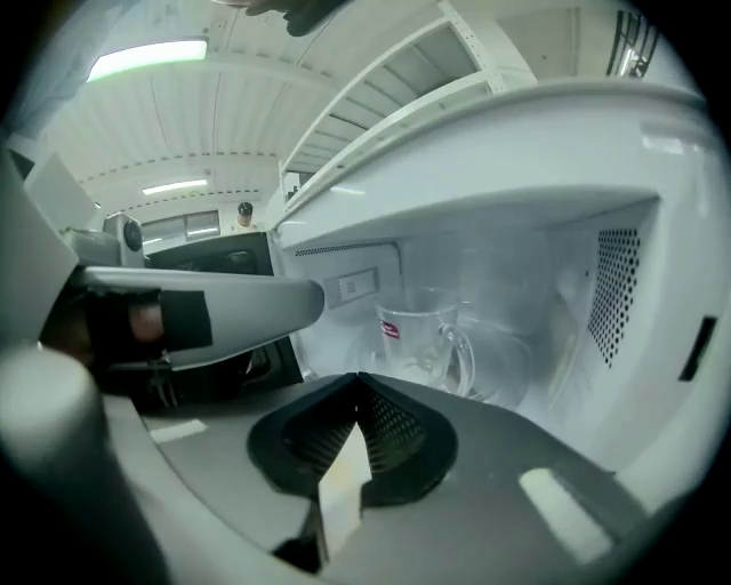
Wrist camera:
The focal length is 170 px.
How far does the camera sit from the spot at x=263, y=210?
~13.4 feet.
How far into the scene is the spot at x=289, y=377, counting from the camera?
~0.8 feet.
Range to the spot at x=346, y=182?
~0.3 feet.
Estimate how far from the lens the spot at x=298, y=171 is.
~5.4 feet.
